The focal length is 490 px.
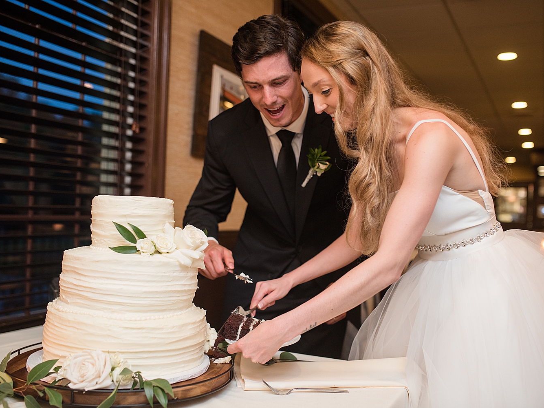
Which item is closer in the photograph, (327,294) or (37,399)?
(37,399)

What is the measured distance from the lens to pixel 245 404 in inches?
44.3

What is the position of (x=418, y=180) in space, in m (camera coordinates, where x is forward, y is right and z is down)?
(1.30, 0.39, -0.06)

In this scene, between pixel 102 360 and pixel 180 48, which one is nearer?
pixel 102 360

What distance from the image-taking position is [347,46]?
1497 millimetres

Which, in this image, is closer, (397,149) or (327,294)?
(327,294)

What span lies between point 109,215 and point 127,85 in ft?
5.13

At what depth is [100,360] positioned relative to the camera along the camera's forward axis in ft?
3.31

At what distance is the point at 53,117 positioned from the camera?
7.29ft

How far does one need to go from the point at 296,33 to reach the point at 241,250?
3.33ft

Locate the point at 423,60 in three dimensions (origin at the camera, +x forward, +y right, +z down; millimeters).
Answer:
(5381, 1656, -1562)

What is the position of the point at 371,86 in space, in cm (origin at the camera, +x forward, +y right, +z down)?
(150, 30, -36)

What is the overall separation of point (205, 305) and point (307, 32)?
2751mm

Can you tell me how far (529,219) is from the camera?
11.6m

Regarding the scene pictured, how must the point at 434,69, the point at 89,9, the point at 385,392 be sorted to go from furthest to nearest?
the point at 434,69 > the point at 89,9 > the point at 385,392

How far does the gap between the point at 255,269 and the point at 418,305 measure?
0.96 m

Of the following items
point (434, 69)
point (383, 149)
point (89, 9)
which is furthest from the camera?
point (434, 69)

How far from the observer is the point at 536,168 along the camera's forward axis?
10.7m

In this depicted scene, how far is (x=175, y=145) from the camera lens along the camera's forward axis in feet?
9.42

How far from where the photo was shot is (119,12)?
250 cm

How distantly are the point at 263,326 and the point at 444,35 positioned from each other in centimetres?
427

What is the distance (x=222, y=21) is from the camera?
3.30 metres

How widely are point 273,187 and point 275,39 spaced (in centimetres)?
61
